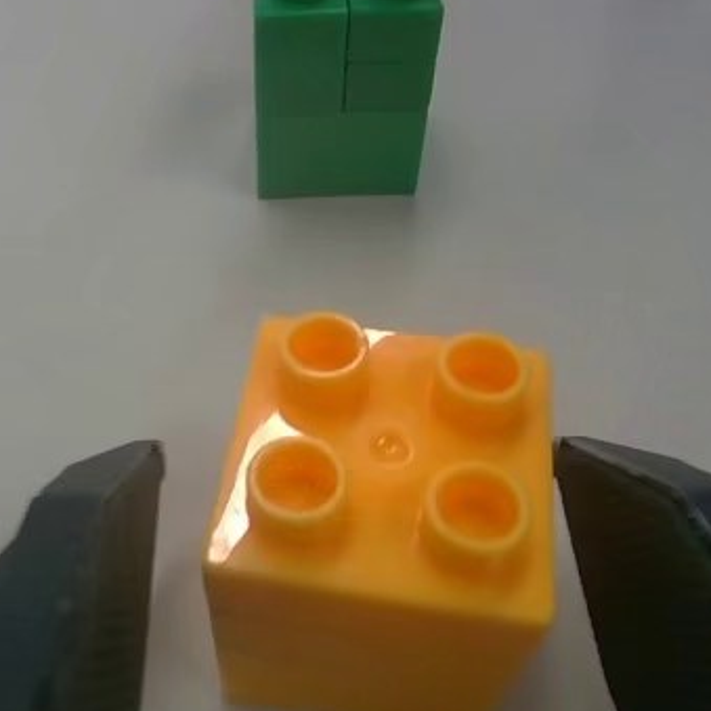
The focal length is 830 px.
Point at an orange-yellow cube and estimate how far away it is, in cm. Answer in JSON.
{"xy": [378, 558], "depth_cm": 7.7}
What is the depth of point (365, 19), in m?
0.133
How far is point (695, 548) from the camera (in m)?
0.070
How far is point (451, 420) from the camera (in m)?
0.085
